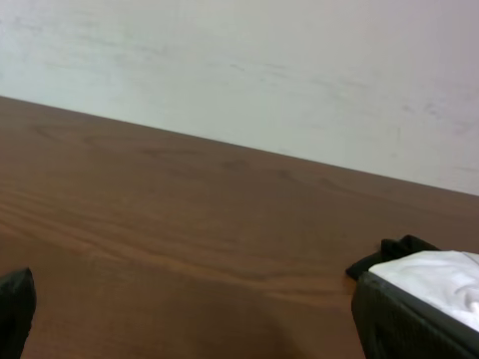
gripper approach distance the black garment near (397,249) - 0.23 meters
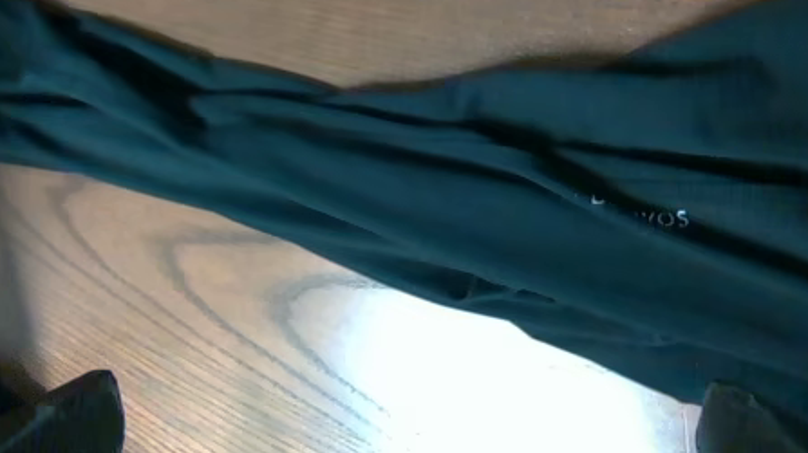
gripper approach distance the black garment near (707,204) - 0.14 meters
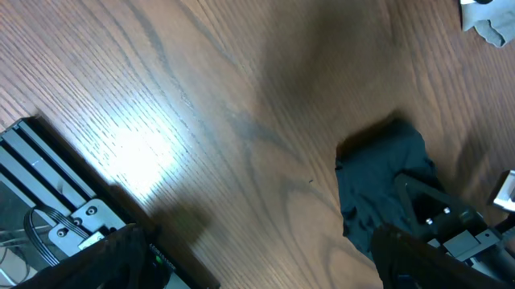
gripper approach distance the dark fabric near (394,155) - 0.21 meters
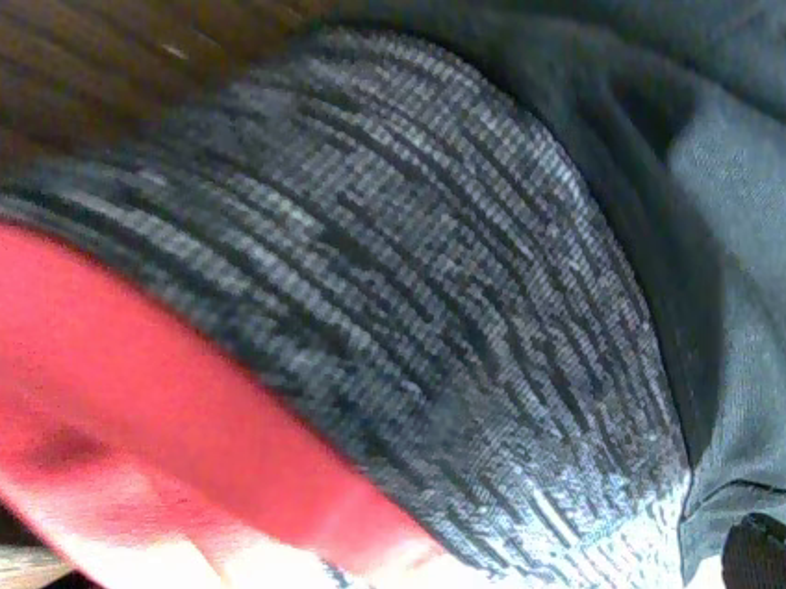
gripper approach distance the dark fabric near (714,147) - 0.04 meters
